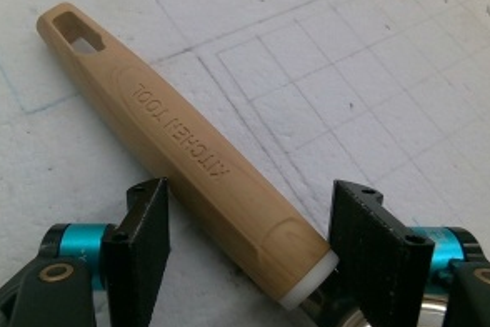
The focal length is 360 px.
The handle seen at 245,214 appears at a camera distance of 9.6 centimeters.
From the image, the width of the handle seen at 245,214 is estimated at 2.2 centimeters.
